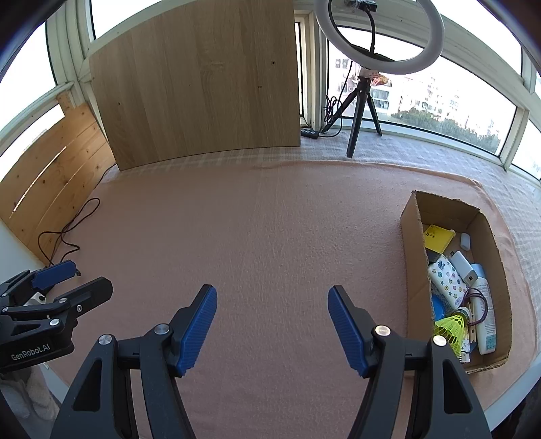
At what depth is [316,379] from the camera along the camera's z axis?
0.617ft

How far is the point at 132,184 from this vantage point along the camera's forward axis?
452 mm

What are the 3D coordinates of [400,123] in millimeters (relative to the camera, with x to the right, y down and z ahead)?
(409, -356, 502)

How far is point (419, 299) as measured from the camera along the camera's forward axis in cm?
19.1

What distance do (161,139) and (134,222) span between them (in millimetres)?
244

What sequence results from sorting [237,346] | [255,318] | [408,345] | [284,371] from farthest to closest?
[255,318] > [237,346] > [284,371] > [408,345]

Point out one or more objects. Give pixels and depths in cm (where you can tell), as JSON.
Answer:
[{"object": "star-patterned pouch", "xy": [446, 280], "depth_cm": 20.1}, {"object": "white bottle", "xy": [486, 336]}, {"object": "yellow shuttlecock", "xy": [451, 326]}, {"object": "cardboard box", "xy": [414, 270], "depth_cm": 22.3}]

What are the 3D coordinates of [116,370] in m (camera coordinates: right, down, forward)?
(-0.057, 0.049, 0.048)

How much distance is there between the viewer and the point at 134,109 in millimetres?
382

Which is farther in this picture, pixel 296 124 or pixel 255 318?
pixel 296 124

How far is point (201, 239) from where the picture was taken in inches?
12.61

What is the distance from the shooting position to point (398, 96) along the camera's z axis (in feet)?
1.440

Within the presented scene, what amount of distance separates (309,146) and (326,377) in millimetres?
464

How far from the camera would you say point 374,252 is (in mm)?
279

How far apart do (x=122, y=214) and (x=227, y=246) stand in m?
0.286

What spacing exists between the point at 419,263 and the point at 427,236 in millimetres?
95

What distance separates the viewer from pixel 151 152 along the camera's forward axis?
0.479m

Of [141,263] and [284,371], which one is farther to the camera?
[141,263]
